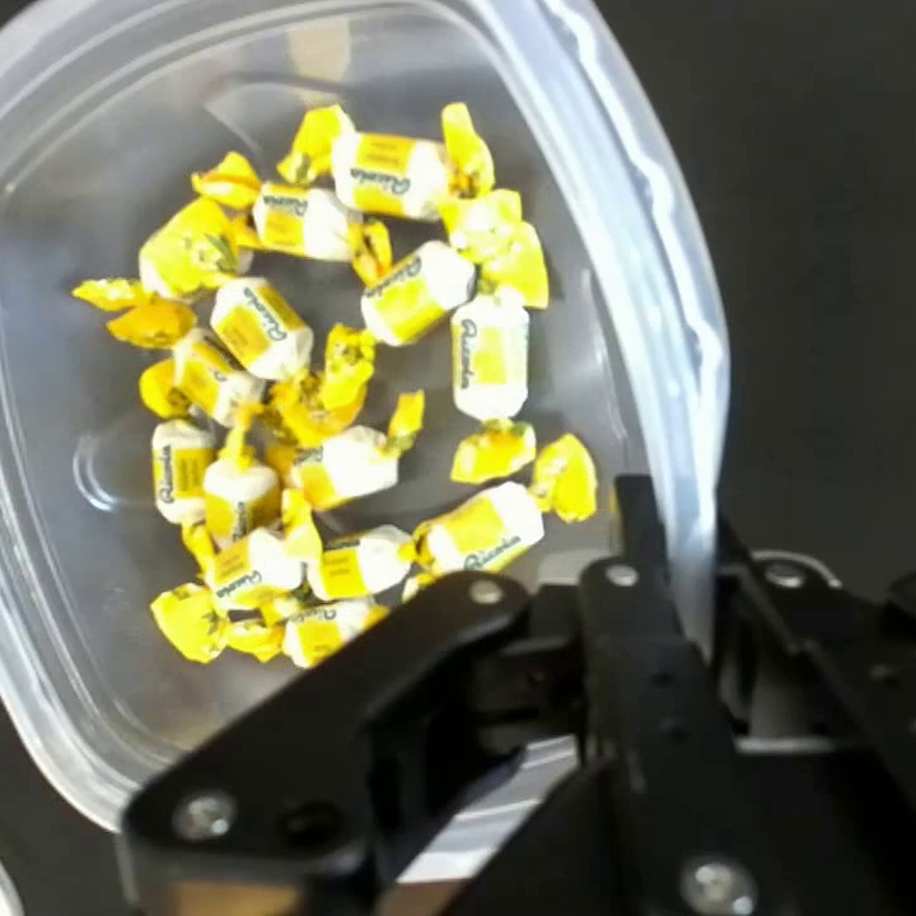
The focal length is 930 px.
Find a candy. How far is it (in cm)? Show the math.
Location: (185, 447)
Edges: (183, 420), (183, 522)
Size in the image = 522 - 420 = 102 px
Actual size ≈ 2.7 cm
Depth = focal length × actual size / size in the image = 930 × 2.7 / 102 = 24.6 cm
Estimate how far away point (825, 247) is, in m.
0.222
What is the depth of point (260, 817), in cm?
8.5
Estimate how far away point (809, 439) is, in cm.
23.5
